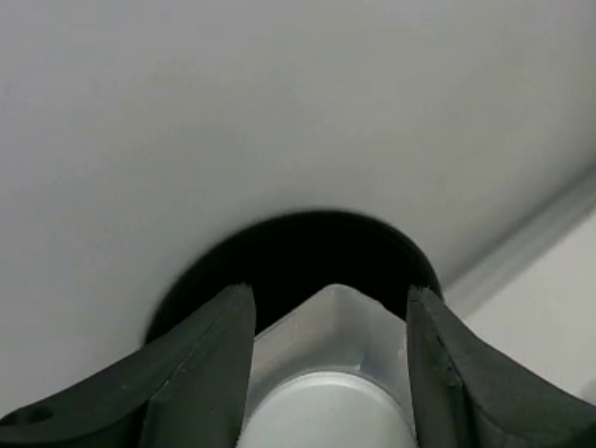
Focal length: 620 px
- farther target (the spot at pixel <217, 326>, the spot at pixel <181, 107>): spot at pixel <181, 107>
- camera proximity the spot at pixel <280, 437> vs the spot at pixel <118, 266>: spot at pixel <280, 437>
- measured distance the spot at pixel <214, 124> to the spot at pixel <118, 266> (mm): 147
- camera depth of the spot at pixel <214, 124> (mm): 526
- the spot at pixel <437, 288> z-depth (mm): 453
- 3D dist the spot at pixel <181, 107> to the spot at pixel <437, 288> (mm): 247
